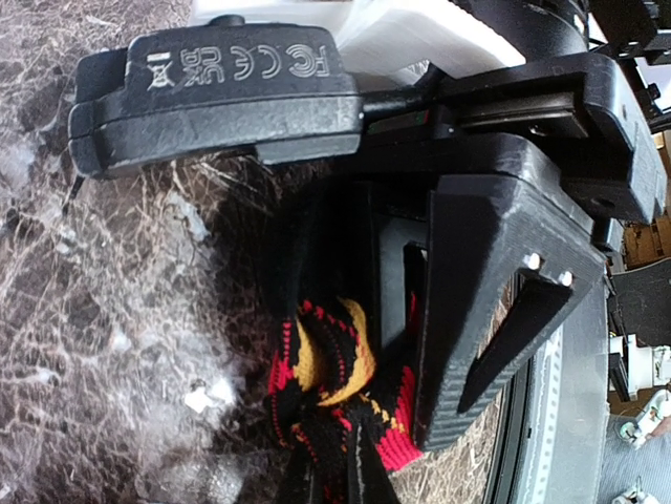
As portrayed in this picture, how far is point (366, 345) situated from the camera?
0.099 metres

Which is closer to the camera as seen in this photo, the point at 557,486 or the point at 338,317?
the point at 338,317

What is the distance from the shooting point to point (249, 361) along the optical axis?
0.312ft

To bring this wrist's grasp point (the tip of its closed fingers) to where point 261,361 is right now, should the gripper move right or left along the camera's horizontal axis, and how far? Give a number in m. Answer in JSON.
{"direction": "left", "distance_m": 0.021}

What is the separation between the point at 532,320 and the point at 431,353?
0.038m

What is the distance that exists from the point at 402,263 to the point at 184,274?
0.064 m

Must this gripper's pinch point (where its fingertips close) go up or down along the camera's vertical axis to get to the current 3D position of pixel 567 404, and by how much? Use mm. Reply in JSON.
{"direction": "down", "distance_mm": 95}

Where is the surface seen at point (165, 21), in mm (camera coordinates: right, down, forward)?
(-55, -79, 96)

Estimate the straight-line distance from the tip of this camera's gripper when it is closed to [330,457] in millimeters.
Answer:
19

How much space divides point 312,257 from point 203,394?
0.161ft

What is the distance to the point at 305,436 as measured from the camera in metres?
0.081

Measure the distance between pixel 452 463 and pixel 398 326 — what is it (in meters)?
0.097

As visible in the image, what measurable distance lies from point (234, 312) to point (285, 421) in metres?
0.032

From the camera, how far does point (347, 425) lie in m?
0.083

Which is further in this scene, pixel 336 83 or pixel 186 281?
pixel 186 281

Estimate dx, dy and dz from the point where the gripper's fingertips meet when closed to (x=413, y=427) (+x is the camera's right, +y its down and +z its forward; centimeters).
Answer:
(2.3, -0.4, 0.1)

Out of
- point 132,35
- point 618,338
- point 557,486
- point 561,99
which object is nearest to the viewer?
point 561,99

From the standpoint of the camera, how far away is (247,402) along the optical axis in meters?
0.092

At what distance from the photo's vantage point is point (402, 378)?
0.096 m

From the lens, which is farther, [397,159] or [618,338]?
[618,338]

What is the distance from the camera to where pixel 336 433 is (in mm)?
81

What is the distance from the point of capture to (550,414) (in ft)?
0.782

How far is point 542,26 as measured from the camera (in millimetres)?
79

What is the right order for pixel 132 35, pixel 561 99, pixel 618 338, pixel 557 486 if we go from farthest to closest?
pixel 618 338 → pixel 557 486 → pixel 132 35 → pixel 561 99

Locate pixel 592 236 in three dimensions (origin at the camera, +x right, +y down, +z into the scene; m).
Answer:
(0.076, -0.005, 0.083)

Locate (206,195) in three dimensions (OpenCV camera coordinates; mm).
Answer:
(-34, -16, 97)
